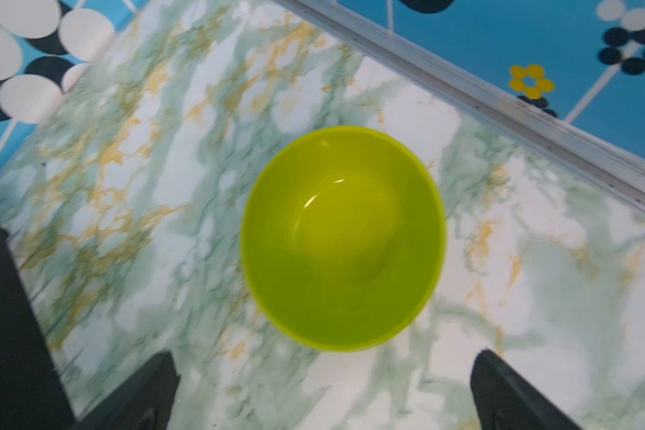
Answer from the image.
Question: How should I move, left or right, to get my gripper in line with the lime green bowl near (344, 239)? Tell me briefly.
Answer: Right.

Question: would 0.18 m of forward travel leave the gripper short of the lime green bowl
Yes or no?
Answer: no

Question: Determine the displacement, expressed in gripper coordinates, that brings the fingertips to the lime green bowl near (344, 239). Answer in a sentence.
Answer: It's 0.019 m to the right, 0.032 m down and 0.114 m forward in the gripper's frame.

